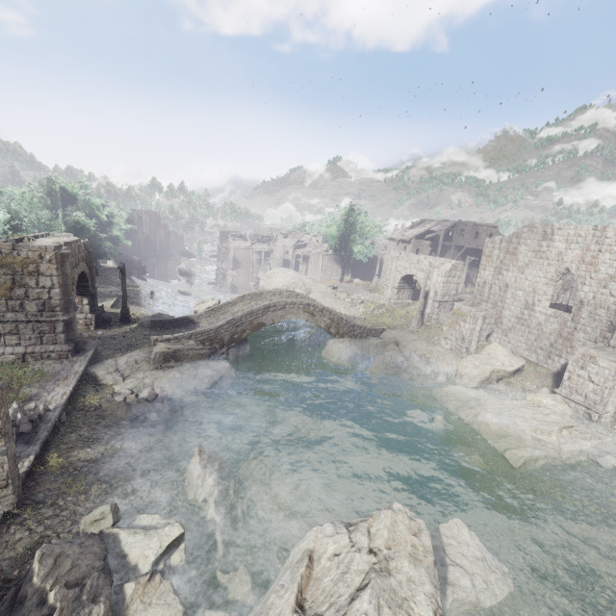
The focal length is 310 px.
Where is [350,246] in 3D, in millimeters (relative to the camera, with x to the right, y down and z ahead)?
(7140, -10189, 51344)

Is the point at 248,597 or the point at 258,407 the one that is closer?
the point at 248,597

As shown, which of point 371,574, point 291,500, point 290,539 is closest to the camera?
point 371,574

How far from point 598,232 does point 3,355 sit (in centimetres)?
3415

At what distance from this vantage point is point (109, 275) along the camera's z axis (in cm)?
4700

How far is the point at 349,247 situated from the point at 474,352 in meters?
30.9

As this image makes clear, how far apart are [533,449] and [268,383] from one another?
1509cm

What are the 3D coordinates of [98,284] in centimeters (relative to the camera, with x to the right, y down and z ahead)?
(-2617, -295, 3850)

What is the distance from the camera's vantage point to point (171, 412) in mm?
15539

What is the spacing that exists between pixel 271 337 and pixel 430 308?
626 inches

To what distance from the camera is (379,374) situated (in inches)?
915

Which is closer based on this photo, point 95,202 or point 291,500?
point 291,500

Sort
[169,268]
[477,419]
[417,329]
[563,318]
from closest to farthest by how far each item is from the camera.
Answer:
[477,419] → [563,318] → [417,329] → [169,268]

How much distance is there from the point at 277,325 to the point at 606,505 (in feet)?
88.7

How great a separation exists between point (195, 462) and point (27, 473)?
5.04 meters

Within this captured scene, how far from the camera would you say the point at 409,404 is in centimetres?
1950

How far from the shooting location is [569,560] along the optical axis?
10.5 m

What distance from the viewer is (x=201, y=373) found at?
19.2 meters

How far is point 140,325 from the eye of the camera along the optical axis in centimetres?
2283

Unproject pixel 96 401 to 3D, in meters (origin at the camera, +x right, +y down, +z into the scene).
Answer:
(-9.78, 4.34, 14.26)

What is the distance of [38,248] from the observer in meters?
15.1

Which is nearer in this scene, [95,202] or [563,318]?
[563,318]

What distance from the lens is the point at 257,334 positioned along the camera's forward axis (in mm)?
30875
